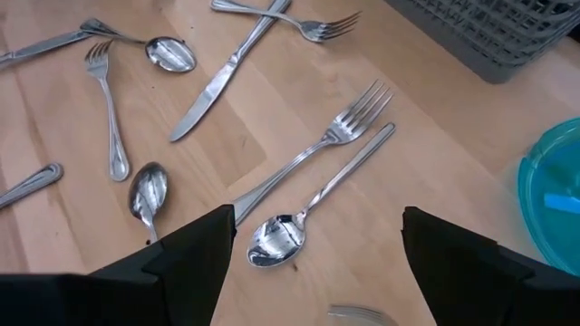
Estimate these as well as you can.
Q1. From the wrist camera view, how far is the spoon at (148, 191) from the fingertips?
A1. about 0.213 m

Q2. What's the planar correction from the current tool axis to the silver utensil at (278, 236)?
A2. 0.020 m to the left; 0.075 m down

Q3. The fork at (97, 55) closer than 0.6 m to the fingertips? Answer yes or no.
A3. yes

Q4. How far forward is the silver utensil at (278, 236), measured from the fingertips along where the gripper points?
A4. about 0.095 m

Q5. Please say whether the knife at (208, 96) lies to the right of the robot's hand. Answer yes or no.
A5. no

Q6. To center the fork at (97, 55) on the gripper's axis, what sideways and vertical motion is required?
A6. 0.233 m to the left; 0.056 m up

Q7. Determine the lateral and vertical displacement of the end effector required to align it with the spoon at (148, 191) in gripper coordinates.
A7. 0.143 m to the left; 0.062 m down

